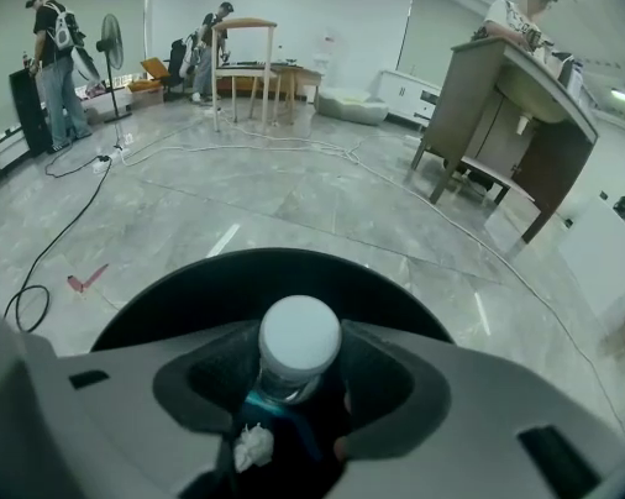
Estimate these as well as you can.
How much distance separates the camera from the spot at 306,104? -> roughly 232.4 centimeters
Between the spot at 306,104 and the spot at 424,220, what's the distance? -> roughly 271.3 centimeters
How much distance separates the camera from the spot at 229,271? -> roughly 12.0 centimeters
Between the spot at 424,220 and the spot at 374,300, which is at greater depth? -> the spot at 424,220
